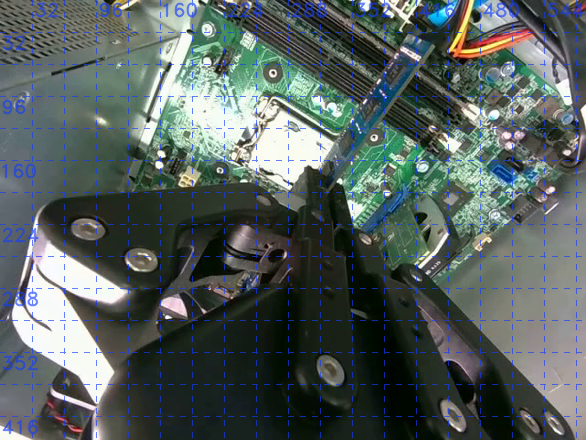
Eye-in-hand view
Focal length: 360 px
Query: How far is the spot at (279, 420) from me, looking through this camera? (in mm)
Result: 60 millimeters
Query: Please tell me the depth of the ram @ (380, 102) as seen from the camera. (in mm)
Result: 149 millimeters
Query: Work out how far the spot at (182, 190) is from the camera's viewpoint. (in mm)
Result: 100 millimeters
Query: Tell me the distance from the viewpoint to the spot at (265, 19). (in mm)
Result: 199 millimeters
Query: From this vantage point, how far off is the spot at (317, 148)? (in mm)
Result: 235 millimeters
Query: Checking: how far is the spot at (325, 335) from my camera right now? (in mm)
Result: 72 millimeters
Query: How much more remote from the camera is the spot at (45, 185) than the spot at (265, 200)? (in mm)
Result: 28 millimeters
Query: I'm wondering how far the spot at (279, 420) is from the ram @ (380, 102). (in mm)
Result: 126 millimeters
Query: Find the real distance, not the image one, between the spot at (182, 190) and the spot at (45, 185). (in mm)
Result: 84 millimeters
